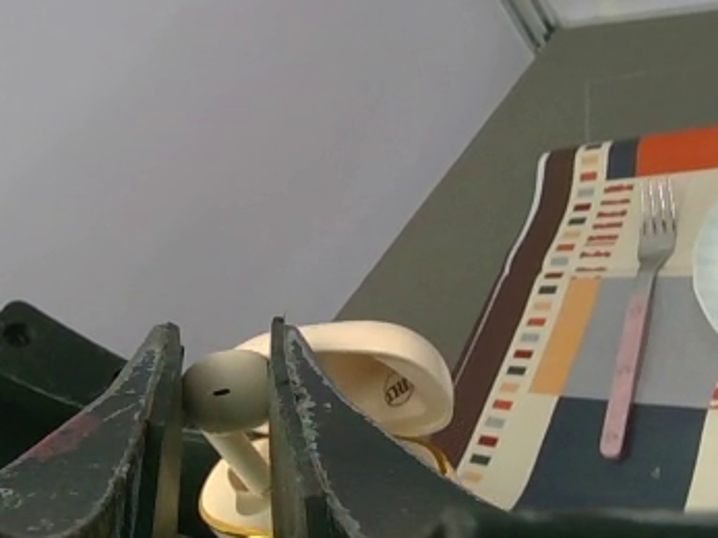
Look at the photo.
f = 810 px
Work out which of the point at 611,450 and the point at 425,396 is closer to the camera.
the point at 425,396
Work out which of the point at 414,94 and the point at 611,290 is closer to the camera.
the point at 611,290
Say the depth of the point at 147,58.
655mm
